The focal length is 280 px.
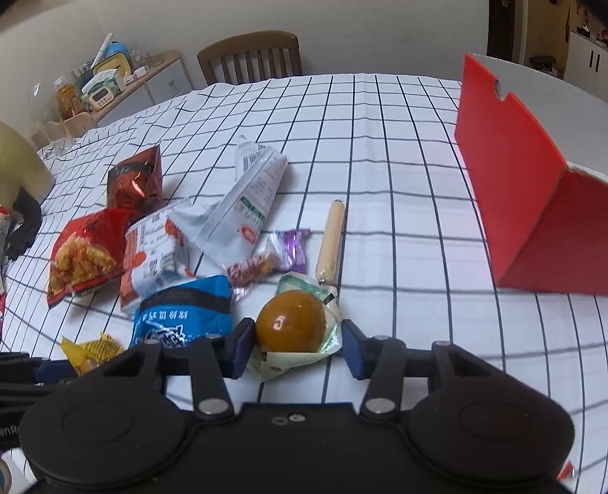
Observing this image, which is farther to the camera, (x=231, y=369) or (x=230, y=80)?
(x=230, y=80)

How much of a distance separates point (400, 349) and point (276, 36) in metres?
0.976

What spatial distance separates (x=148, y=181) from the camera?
0.221 m

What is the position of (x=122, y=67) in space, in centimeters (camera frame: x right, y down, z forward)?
(-62.1, -67.7, 68.1)

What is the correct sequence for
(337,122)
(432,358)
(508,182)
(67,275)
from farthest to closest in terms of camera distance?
(337,122)
(67,275)
(508,182)
(432,358)

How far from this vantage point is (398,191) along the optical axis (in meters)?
0.213

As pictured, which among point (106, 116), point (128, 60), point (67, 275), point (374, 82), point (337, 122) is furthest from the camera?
point (128, 60)

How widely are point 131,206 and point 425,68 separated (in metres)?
1.074

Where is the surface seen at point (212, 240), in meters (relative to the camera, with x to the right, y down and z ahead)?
(-0.059, -0.013, 0.187)

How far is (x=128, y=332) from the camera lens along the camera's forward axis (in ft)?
0.584

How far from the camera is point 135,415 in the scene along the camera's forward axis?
0.047m

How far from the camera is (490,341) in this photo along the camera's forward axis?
13.3cm

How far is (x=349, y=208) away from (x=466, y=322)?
0.388ft

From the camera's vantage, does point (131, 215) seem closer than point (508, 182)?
No

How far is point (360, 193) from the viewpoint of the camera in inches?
8.57

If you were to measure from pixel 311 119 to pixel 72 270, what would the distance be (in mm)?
294

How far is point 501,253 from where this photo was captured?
0.145m

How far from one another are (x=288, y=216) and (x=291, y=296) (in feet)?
0.322

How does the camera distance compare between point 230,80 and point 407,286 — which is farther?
point 230,80

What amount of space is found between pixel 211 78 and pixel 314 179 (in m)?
0.975

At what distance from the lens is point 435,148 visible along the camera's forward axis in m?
0.241

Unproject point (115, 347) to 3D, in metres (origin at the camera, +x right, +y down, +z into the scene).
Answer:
(-0.128, 0.061, 0.160)

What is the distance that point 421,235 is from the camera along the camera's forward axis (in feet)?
0.607
